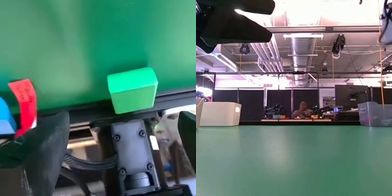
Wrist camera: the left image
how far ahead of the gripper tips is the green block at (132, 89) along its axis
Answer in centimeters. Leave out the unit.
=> 3.4
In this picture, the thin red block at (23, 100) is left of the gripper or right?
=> left
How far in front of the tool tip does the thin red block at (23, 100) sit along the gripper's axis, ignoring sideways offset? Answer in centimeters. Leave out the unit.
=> 3.6
